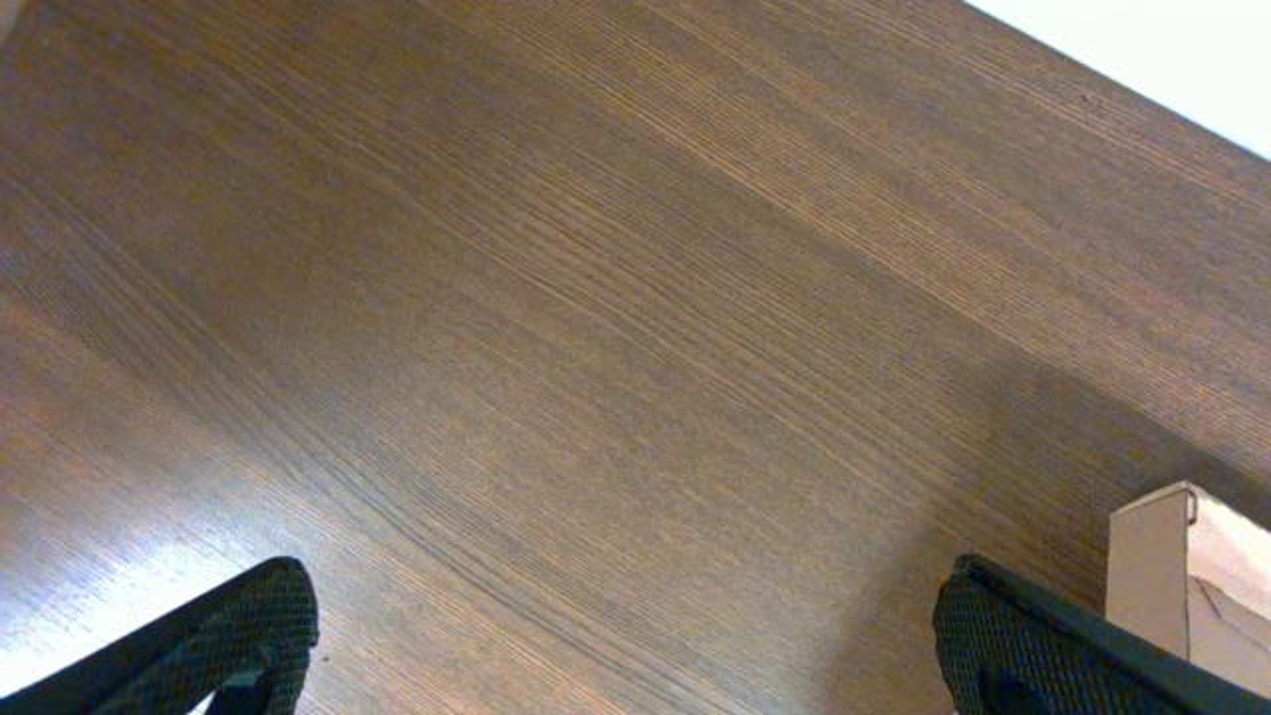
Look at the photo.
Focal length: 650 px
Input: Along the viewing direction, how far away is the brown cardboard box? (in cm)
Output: Around 27.2cm
